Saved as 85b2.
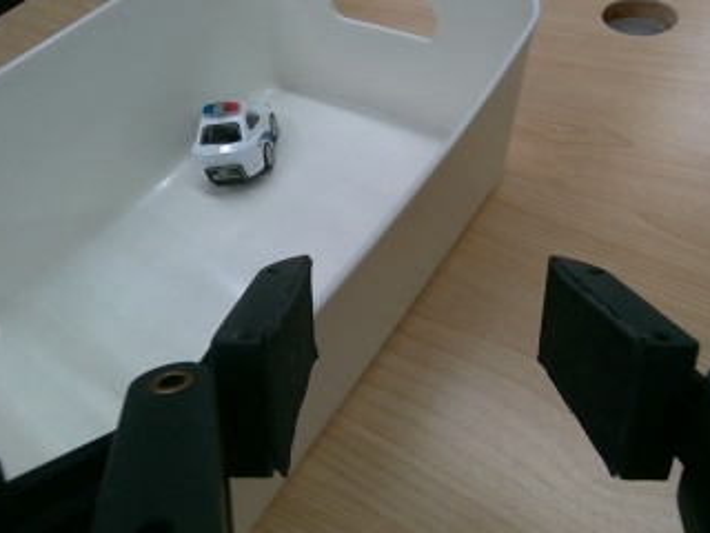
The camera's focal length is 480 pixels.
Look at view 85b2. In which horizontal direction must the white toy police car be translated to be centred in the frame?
Right.
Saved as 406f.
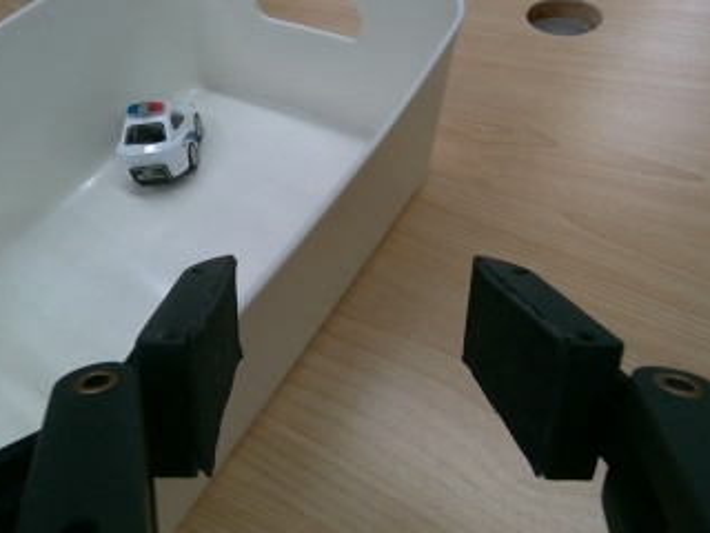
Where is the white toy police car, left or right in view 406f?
Left.
